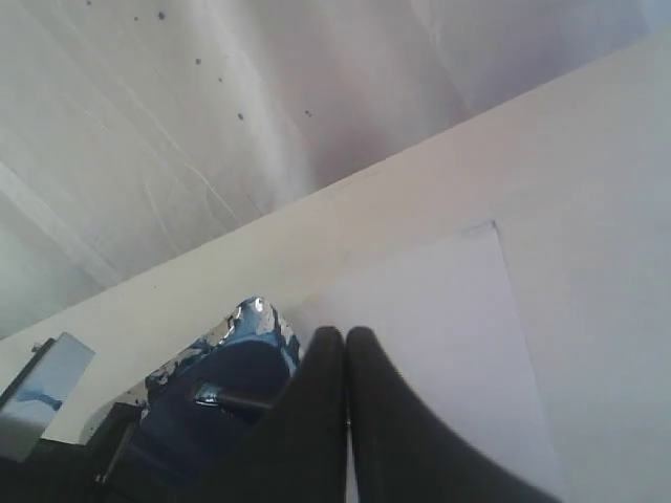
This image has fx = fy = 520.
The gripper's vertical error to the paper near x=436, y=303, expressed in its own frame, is 5.3 in down.
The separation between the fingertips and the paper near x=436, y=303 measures 12.8 in.
